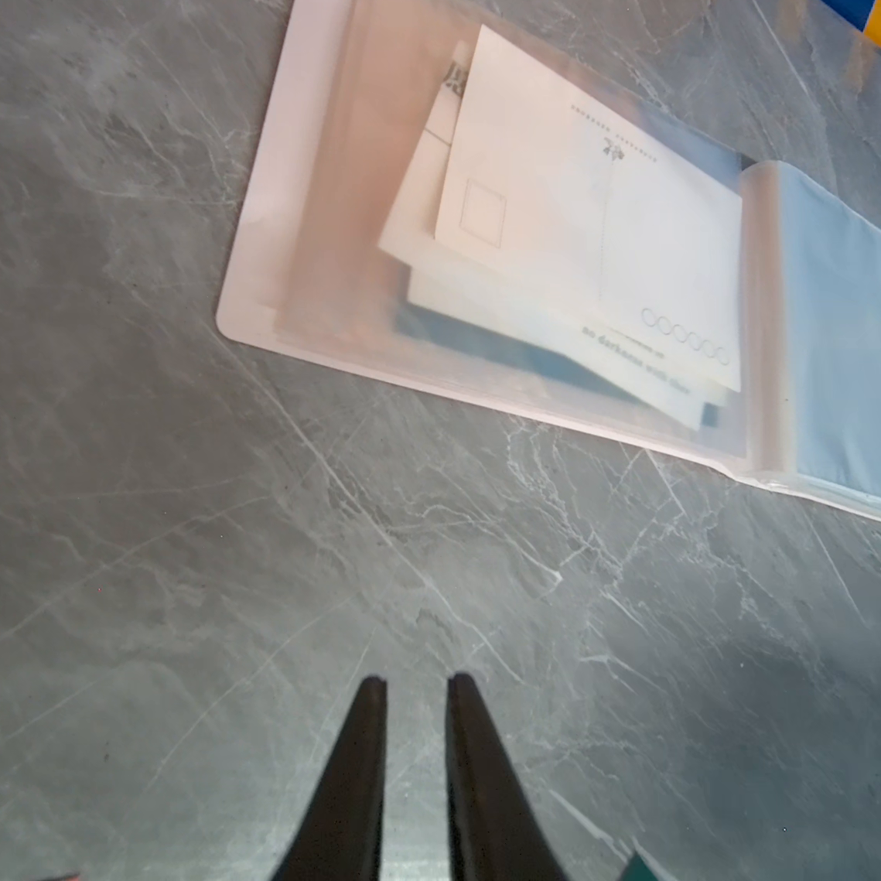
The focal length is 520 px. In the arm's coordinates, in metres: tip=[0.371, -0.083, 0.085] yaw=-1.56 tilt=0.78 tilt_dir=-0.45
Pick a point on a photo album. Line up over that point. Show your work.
Photo album: pixel (248, 307)
Spot straight below the gripper: (330, 634)
Error right in the image ≈ -0.029 m
Error up in the image ≈ 0.092 m
Image right, in the arm's axes = (cos(yaw), sin(yaw)) = (cos(-1.56), sin(-1.56)) = (0.011, -1.000)
Image up, in the arm's axes = (-sin(yaw), cos(yaw)) = (1.000, 0.011)
Move = error right × image right + error up × image up = -0.029 × (0.011, -1.000) + 0.092 × (1.000, 0.011) = (0.092, 0.030) m
Goal = tip + move = (0.371, -0.083) + (0.092, 0.030) = (0.463, -0.053) m
Length of the move = √(0.092² + 0.030²) = 0.097 m
Lined up to begin with (within 0.02 m)? 0.097 ≥ 0.02, so no
